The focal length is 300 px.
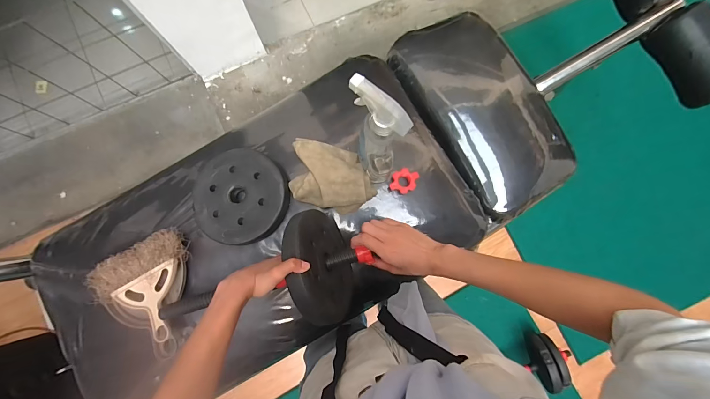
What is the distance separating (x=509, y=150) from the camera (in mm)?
655

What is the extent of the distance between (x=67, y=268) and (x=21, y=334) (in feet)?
0.906

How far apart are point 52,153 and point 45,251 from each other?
0.886m

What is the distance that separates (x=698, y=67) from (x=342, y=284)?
3.039ft

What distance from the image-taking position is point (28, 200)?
47.02 inches

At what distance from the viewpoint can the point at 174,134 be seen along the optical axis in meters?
1.268

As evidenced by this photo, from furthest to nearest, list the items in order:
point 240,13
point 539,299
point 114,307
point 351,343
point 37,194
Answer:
point 37,194
point 240,13
point 114,307
point 351,343
point 539,299

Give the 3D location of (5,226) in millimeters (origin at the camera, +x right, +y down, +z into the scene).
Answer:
(-1356, 105, 1177)

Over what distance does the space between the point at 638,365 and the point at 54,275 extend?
0.879 meters

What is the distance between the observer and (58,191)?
1.195 metres

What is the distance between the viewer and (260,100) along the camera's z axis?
123.3 cm

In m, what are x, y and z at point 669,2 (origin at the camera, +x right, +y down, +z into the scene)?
(0.743, -0.466, 0.716)

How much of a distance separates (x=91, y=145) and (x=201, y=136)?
0.439 meters

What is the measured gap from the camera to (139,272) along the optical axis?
530 millimetres

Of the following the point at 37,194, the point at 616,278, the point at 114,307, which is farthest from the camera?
the point at 616,278

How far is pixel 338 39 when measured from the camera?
1.265 m

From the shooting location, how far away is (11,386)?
63.0 cm

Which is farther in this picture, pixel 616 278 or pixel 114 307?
pixel 616 278

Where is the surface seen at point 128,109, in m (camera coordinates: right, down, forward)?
(-0.953, -0.380, 1.279)

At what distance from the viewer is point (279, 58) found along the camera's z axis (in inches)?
49.72

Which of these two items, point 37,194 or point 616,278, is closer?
point 37,194

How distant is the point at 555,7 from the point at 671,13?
65.3 centimetres
